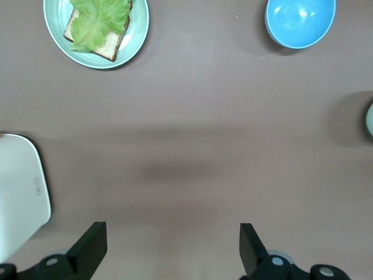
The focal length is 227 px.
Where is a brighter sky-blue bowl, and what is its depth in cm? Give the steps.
Location: (300, 22)
Endpoints: (265, 24), (331, 24)
Size in pixels = 331 - 265 = 66 px
Real size ≈ 12.6 cm
Depth = focal length * real size / size in pixels = 227 * 12.6 / 66 = 43.3 cm
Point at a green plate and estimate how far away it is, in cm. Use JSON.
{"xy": [137, 35], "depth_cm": 45.9}
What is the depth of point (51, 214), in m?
0.558
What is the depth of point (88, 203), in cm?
55.5
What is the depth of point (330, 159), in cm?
55.6
